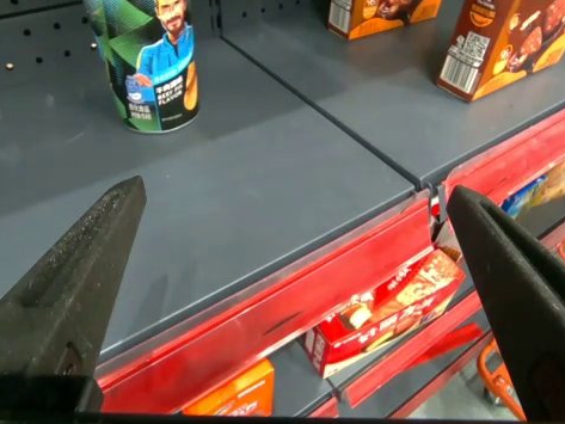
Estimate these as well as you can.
* **the surface at (6, 103) distance to camera:** 32.3 centimeters
* **farther object (the surface at (363, 381) | the surface at (127, 158)):** The surface at (363, 381)
* **the surface at (167, 167) range from camera:** 27.5 centimeters
* **measured depth of the surface at (407, 188):** 27.4 centimeters
